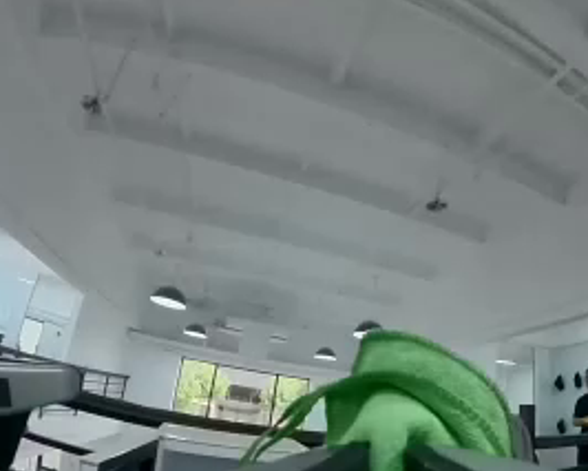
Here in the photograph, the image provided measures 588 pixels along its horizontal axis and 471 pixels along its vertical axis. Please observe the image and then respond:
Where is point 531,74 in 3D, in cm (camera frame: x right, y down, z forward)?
(160.2, -122.5, 187.7)

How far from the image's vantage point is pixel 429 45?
2226mm

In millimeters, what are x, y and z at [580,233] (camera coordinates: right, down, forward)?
(2959, -108, 2656)

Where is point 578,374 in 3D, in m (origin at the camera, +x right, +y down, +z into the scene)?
(4.330, 2.132, 3.616)

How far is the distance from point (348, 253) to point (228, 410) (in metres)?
3.997

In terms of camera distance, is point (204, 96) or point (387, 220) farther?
point (387, 220)

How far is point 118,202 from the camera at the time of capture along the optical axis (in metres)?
5.179

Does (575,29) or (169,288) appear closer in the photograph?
(575,29)

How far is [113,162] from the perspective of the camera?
177.71 inches

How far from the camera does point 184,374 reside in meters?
6.590

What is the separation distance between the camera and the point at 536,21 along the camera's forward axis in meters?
1.567

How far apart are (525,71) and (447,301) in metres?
3.787

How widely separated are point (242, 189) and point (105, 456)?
426.9 cm

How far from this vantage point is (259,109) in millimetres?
3352

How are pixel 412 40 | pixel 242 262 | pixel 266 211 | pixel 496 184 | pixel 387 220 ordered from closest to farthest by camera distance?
pixel 412 40
pixel 496 184
pixel 387 220
pixel 266 211
pixel 242 262

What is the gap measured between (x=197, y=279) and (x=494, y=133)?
18.795 feet

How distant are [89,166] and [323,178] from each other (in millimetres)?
3317

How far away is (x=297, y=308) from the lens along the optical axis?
6868mm

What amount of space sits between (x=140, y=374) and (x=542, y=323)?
7406 mm

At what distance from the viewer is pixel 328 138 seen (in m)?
3.478

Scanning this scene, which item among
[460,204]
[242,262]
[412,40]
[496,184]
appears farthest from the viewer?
[242,262]

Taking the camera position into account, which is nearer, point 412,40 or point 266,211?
point 412,40

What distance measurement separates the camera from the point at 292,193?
4.413m
